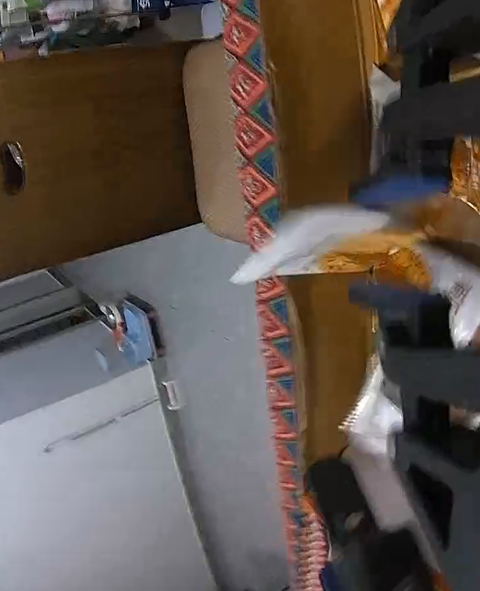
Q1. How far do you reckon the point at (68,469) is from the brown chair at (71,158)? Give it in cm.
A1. My estimate is 225 cm.

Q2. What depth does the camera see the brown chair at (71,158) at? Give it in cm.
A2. Estimated at 79 cm.

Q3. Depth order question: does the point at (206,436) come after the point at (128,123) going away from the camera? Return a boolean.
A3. True

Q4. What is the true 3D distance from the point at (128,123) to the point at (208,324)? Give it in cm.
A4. approx 139 cm

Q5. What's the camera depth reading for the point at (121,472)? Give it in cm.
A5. 275 cm.

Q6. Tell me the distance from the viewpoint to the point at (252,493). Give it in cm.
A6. Somewhere near 245 cm.

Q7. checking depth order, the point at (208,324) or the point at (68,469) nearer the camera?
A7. The point at (208,324) is the nearer one.

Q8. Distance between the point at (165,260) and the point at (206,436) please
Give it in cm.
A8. ~103 cm

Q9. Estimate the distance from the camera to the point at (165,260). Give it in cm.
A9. The camera is 227 cm from the point at (165,260).

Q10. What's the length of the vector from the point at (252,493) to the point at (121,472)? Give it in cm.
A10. Roughly 84 cm.

